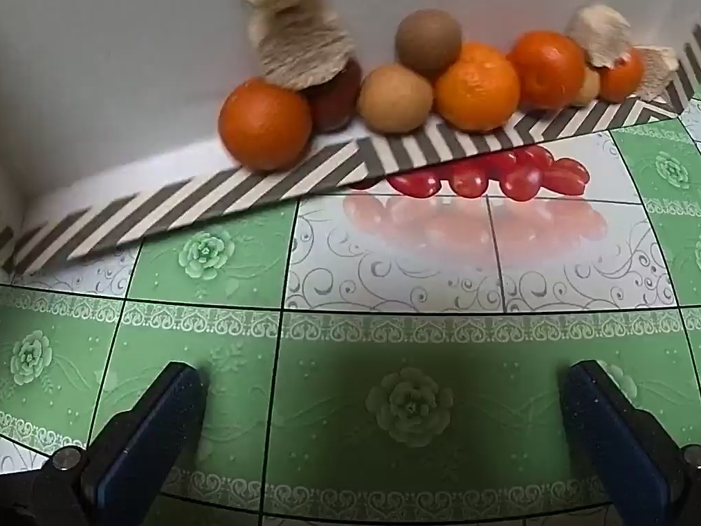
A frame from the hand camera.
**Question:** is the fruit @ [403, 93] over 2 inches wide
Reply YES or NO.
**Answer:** NO.

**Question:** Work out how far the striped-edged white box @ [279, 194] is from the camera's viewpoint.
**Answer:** 5.7 inches.

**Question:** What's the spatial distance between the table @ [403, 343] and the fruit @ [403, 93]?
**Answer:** 3.3 inches.

